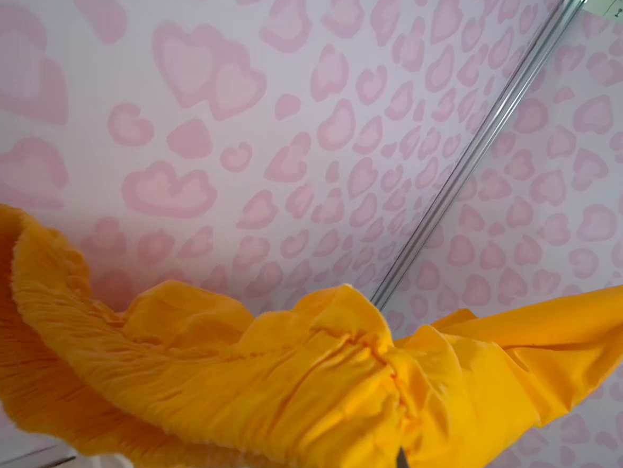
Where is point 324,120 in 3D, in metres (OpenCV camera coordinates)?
(0.023, -0.148, 0.518)

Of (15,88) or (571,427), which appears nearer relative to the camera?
(15,88)

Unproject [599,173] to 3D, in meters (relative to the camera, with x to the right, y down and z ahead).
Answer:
(0.575, -0.115, 0.627)

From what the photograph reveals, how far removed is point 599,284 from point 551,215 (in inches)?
6.33

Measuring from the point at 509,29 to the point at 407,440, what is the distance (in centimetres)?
76.8

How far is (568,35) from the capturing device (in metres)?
0.680

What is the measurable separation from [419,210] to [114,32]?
2.083 feet

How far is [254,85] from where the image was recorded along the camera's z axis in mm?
434

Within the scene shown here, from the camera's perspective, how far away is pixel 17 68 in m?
0.322

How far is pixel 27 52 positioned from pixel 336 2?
0.964 ft

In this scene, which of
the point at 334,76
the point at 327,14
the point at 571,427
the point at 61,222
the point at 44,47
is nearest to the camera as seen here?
the point at 44,47

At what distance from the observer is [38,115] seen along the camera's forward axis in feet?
1.131

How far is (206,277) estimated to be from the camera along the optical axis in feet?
1.796

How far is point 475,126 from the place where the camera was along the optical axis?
29.82 inches

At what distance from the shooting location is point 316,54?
0.457 m

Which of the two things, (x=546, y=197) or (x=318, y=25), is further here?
(x=546, y=197)

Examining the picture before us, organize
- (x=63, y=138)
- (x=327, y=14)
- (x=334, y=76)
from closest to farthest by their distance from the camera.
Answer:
(x=63, y=138)
(x=327, y=14)
(x=334, y=76)

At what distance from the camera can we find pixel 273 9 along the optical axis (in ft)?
1.316

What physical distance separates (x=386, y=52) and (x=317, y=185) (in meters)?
0.207

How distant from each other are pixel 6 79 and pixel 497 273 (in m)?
0.800

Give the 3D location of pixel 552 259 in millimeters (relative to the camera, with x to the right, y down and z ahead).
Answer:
(512, 49, 675)

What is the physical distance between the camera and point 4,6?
0.301 metres

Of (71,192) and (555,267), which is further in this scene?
(555,267)
